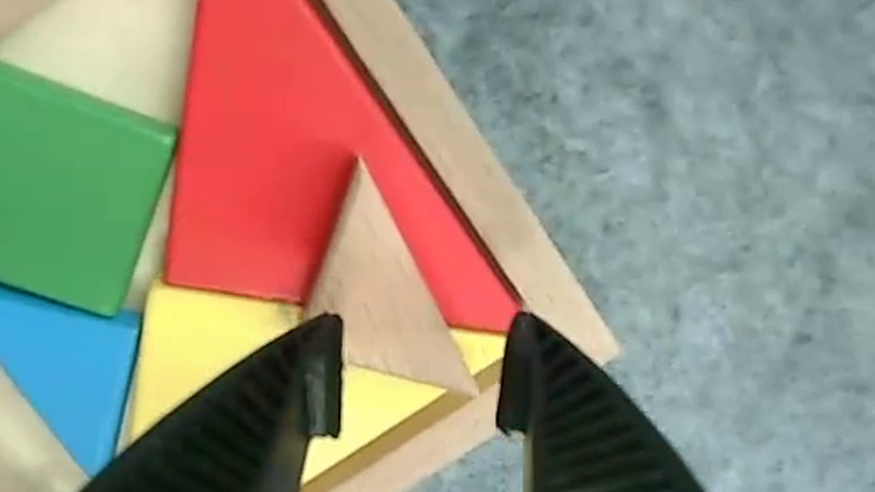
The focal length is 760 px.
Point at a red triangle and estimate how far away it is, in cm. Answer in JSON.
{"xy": [282, 112], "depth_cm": 12.7}
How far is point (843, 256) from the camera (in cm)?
15.3
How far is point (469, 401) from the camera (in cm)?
14.4
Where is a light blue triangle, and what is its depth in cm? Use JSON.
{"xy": [68, 359], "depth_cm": 13.4}
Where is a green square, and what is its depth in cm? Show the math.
Position in the image: (49, 174)
Endpoints: (9, 285), (74, 90)
Size in the image = √((74 − 9)² + (285 − 90)²) = 206 px
True size ≈ 3.5 cm
Distance from the camera = focal length × true size ÷ size in the image = 760 × 3.5 ÷ 206 = 12.9 cm
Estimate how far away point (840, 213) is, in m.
0.150
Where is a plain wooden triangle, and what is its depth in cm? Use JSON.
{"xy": [368, 283], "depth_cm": 12.8}
